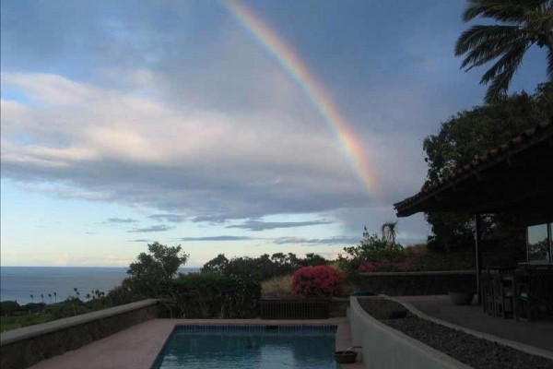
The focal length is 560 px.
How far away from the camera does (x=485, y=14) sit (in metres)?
17.8

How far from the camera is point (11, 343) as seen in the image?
7.78m

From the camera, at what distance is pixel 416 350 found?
16.1ft

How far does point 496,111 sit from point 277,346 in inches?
588

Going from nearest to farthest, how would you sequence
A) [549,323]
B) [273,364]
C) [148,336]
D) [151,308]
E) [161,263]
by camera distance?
[549,323] → [273,364] → [148,336] → [151,308] → [161,263]

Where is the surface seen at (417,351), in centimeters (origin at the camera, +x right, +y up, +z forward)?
(122, -144, 486)

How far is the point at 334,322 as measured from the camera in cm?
1564

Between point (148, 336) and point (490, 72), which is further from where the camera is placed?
point (490, 72)

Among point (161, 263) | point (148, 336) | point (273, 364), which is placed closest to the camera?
point (273, 364)

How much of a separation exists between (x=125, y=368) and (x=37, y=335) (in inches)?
57.7

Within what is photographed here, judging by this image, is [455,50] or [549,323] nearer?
[549,323]

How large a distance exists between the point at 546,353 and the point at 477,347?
663mm

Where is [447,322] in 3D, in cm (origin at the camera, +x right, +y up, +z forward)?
(257, -207, 845)

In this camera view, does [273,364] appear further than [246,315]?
No

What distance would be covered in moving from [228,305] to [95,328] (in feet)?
20.5

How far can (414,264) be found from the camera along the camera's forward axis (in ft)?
71.1

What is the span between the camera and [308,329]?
50.2ft

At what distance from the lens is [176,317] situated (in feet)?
56.8

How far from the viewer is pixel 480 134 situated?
74.5 feet

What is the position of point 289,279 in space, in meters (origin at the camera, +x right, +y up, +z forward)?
(0.52, -3.69, 21.72)

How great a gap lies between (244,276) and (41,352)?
9.84 m

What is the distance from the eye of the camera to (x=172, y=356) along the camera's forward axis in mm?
11500

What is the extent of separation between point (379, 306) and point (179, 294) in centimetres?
813
